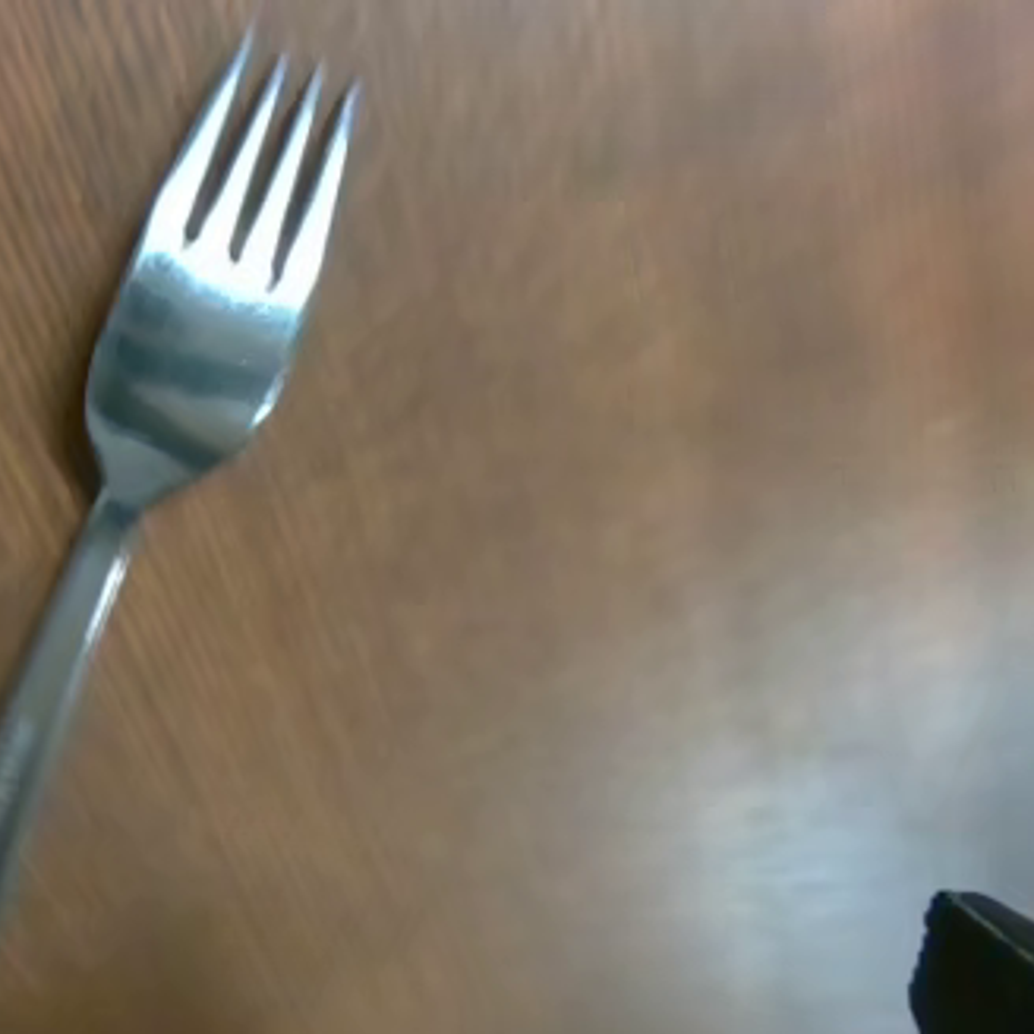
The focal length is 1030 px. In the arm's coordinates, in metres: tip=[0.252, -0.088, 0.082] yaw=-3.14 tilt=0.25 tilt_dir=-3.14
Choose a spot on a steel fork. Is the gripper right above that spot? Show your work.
Steel fork: at (156, 411)
Going straight down, the gripper lands at: (279, 541)
Offset right in the picture ≈ -0.018 m
Offset up in the picture ≈ 0.028 m
Picture right, in the arm's axes = (cos(yaw), sin(yaw)) = (cos(-3.14), sin(-3.14)) = (-1.000, -0.002)
Picture up, in the arm's axes = (-sin(yaw), cos(yaw)) = (0.002, -1.000)
Move = offset right × picture right + offset up × picture up = -0.018 × (-1.000, -0.002) + 0.028 × (0.002, -1.000) = (0.018, -0.028) m
Goal = tip + move = (0.252, -0.088) + (0.018, -0.028) = (0.270, -0.116) m
Distance to move = √(0.018² + (-0.028)²) = 0.033 m
Lined up (within 0.02 m)? 0.033 ≥ 0.02, so no
